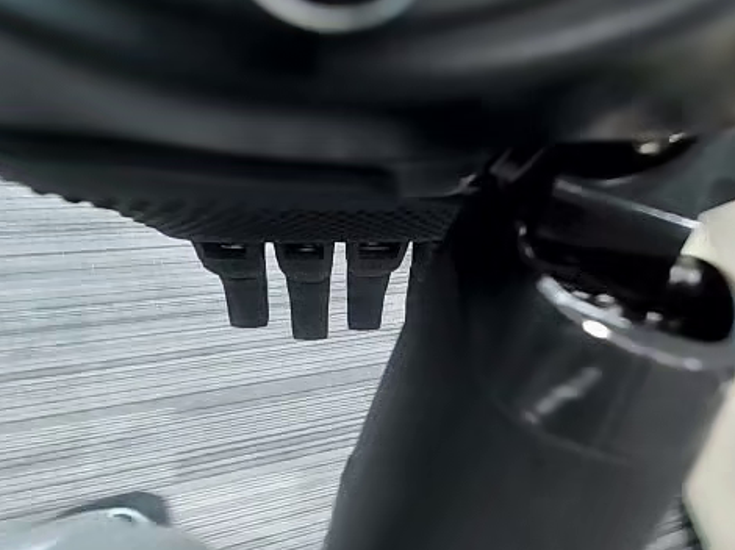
(1) How far would I have to move to get from pixel (168, 342) to pixel (638, 197) in a straight line?
A. 306 millimetres
B. 571 millimetres
Solution: B
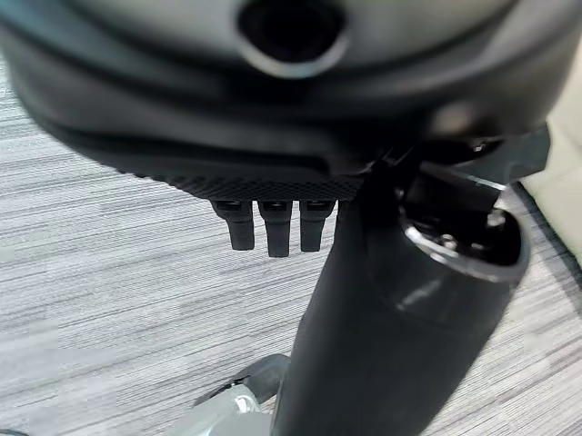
(2) How far would I have to move to get from pixel (31, 329) to pixel (141, 384) in a straight line?
A. 1089 millimetres
B. 506 millimetres
C. 2345 millimetres
D. 235 millimetres
Solution: D
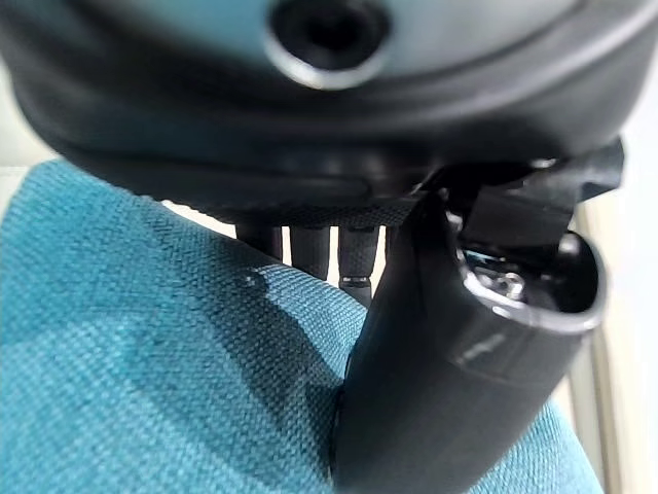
(3) How far would I have to move to get from pixel (36, 277) to pixel (96, 472) in a straight line?
A. 99 millimetres
B. 52 millimetres
C. 192 millimetres
Solution: B
